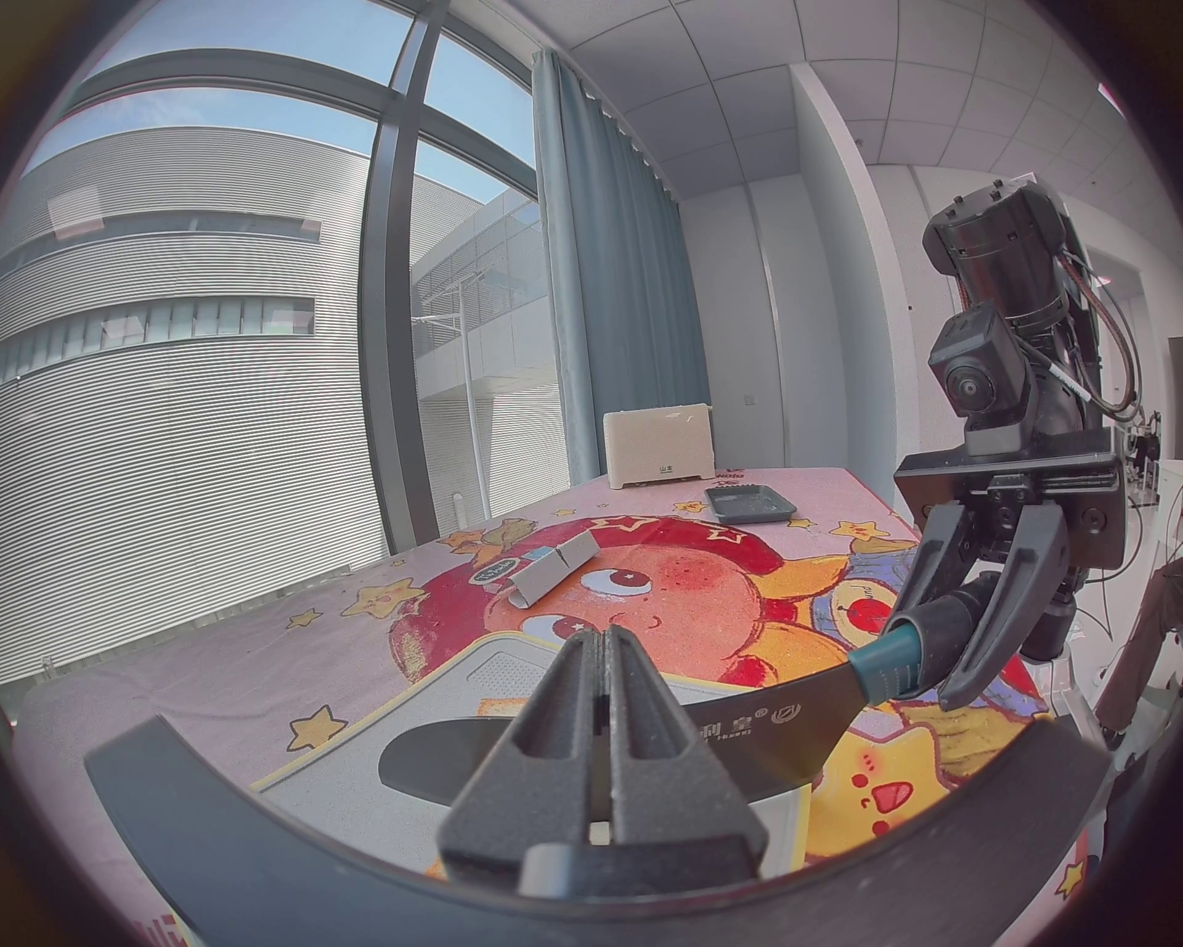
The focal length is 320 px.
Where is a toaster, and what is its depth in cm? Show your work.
Pixel: (660, 444)
Opposite edges: (606, 451), (712, 441)
Apparent size = sqrt((712 - 606)**2 + (451 - 441)**2) = 106 px
Physical size ~ 23.3 cm
Depth = focal length * physical size / apparent size = 320 * 23.3 / 106 = 70.3 cm
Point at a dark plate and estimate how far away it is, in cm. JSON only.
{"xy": [751, 503], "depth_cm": 44.2}
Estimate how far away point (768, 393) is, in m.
2.715
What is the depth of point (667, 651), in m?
0.178
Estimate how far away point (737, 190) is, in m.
2.315
